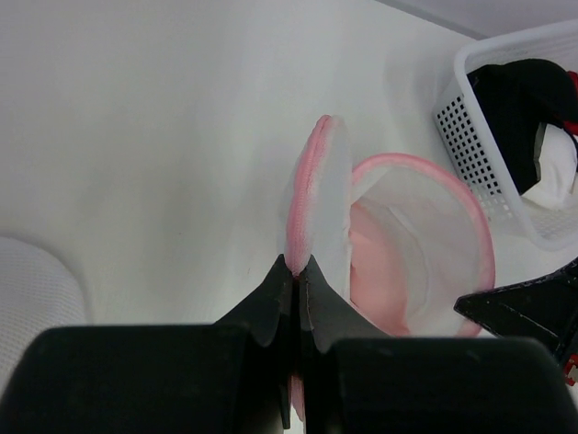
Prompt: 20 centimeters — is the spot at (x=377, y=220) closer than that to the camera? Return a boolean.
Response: false

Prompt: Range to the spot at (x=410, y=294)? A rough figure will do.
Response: 0.37 meters

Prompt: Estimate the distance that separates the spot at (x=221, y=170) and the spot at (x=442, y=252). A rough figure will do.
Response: 0.26 meters

